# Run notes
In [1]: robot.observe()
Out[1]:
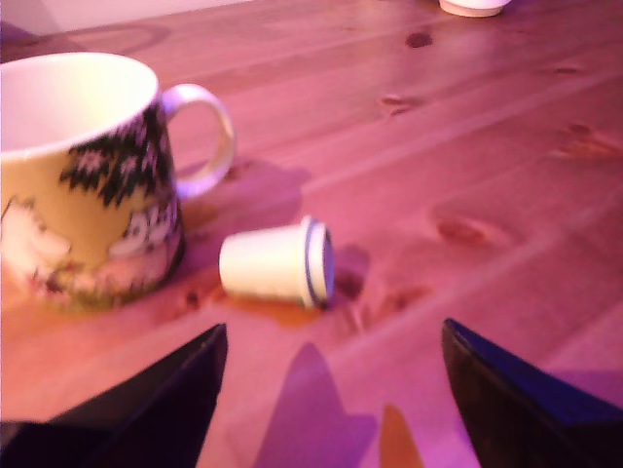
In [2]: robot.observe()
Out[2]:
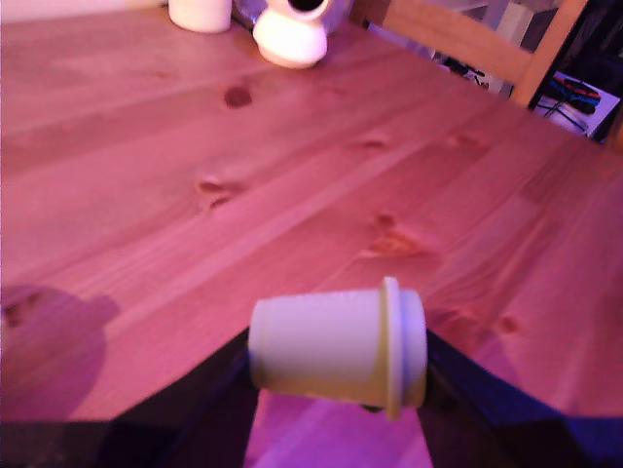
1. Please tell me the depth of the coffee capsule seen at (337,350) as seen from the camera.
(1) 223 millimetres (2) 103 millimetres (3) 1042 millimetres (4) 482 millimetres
(2)
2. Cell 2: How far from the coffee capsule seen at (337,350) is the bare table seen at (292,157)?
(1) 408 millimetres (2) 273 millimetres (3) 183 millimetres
(2)
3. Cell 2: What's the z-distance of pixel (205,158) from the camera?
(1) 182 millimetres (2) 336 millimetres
(2)
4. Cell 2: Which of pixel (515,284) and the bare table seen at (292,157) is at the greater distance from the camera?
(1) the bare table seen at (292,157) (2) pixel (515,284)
(1)
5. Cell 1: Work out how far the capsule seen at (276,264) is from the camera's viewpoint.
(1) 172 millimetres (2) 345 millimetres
(1)
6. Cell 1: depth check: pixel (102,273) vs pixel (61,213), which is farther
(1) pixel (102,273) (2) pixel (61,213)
(1)
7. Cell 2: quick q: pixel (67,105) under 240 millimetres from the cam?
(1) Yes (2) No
(2)
